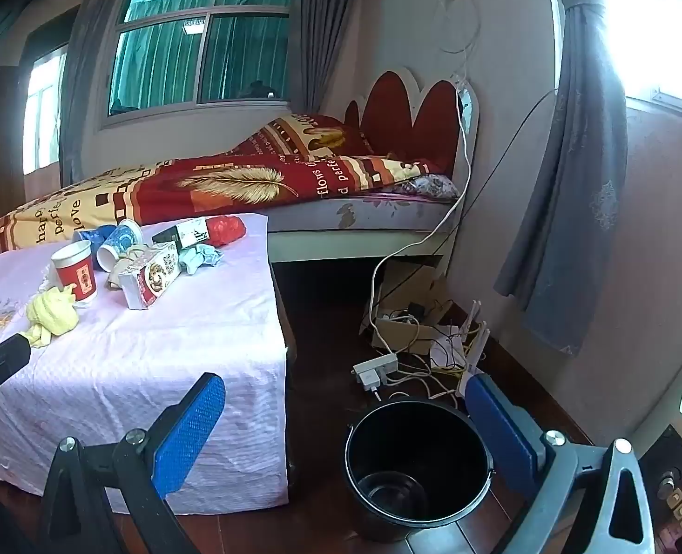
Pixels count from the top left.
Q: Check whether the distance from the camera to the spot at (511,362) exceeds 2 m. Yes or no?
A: no
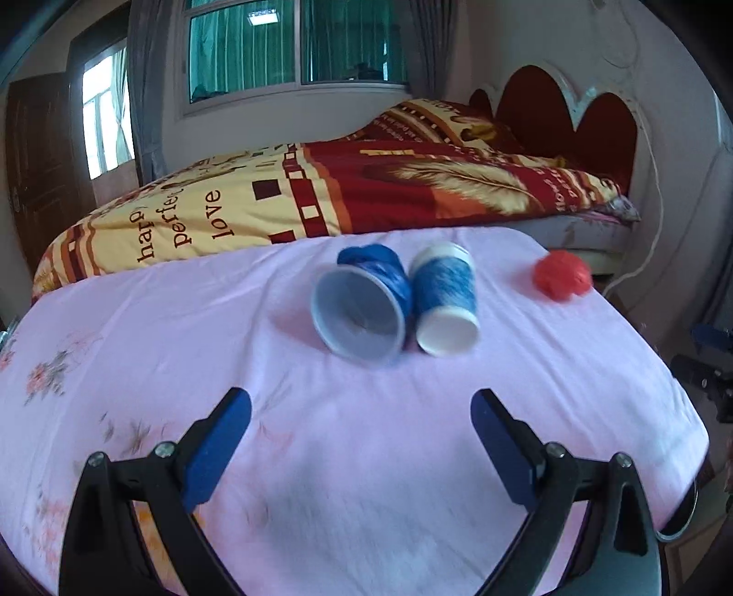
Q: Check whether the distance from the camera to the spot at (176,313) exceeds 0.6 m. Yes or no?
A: no
